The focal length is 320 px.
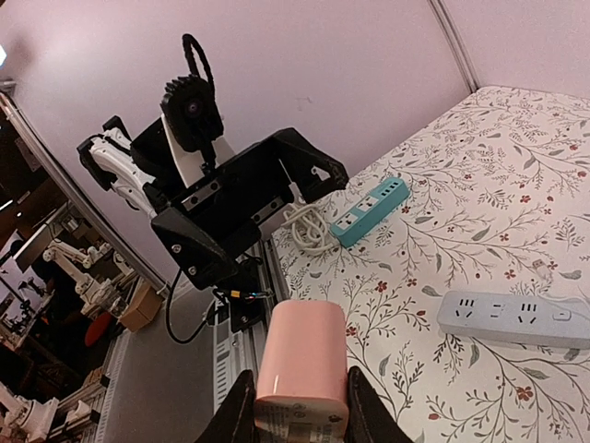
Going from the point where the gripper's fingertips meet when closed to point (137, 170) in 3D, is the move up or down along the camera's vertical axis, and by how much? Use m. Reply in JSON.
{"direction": "up", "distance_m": 0.120}

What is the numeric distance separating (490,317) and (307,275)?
1.090ft

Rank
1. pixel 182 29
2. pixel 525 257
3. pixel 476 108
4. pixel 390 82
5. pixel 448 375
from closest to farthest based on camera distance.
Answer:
pixel 448 375, pixel 525 257, pixel 182 29, pixel 476 108, pixel 390 82

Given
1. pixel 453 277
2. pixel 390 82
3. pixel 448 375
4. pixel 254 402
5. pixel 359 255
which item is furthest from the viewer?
pixel 390 82

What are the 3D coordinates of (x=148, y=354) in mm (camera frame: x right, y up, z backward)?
(-344, -315, -633)

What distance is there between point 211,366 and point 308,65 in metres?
0.649

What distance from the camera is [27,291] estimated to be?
2538mm

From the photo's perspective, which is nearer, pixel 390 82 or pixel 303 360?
pixel 303 360

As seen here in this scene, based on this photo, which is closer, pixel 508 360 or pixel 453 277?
pixel 508 360

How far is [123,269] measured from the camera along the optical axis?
1.168 m

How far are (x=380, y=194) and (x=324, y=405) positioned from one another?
0.507 m

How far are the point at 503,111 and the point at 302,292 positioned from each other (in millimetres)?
577

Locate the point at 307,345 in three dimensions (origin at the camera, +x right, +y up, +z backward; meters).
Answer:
(0.003, -0.037, -0.088)

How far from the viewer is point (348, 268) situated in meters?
0.498

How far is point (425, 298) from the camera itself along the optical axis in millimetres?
365

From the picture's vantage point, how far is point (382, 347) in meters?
0.348

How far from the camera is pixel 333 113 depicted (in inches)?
28.06

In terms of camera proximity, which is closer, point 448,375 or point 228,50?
point 448,375

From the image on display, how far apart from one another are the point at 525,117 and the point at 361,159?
41.1cm

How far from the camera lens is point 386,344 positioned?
0.346 m

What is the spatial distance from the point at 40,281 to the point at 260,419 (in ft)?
12.695

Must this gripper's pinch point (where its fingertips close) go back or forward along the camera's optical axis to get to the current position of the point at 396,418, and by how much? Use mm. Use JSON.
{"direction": "forward", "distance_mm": 172}

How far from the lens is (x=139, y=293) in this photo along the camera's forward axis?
0.792 metres

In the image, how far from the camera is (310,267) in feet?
1.833

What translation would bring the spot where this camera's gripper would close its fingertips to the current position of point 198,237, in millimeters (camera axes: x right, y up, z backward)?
(-61, 42, -93)

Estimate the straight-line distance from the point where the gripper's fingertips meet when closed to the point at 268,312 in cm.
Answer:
44.6

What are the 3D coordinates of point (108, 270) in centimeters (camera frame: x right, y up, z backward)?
(-79.4, -21.6, -115.6)
